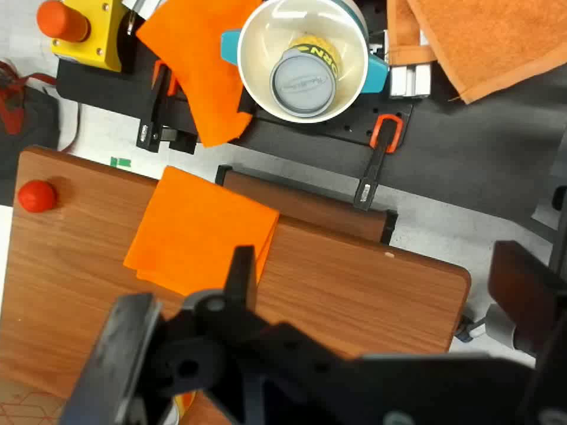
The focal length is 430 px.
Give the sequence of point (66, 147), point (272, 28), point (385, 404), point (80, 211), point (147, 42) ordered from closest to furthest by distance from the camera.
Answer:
point (385, 404) → point (272, 28) → point (147, 42) → point (80, 211) → point (66, 147)

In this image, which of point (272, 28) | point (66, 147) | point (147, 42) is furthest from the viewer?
point (66, 147)

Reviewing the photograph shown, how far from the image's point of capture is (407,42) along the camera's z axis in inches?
17.14

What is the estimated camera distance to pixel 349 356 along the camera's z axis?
54.0 centimetres

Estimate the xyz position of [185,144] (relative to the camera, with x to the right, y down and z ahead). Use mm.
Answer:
(-127, -87, 565)

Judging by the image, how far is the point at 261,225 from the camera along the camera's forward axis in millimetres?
518

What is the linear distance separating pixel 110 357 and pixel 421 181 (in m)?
0.438

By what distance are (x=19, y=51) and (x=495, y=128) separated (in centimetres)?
142.7

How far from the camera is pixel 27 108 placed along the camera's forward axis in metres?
1.285

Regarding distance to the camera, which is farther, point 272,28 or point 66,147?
point 66,147

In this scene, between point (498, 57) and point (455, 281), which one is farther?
point (455, 281)

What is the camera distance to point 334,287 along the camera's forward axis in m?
0.526

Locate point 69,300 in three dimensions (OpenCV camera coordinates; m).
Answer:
(-0.298, 0.123, 0.616)

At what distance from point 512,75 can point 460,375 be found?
0.415 metres

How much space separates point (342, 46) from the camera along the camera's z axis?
0.413 m

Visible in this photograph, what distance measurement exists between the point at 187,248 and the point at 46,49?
3.701ft

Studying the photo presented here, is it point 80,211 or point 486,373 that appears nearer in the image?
point 486,373

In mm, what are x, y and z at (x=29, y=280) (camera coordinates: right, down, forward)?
(-356, 96, 623)

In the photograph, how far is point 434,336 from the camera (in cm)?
51.2

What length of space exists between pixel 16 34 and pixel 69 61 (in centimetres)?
102.7

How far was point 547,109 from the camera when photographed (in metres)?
0.442

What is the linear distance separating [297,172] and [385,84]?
773 millimetres

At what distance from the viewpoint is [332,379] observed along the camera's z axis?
8.1cm
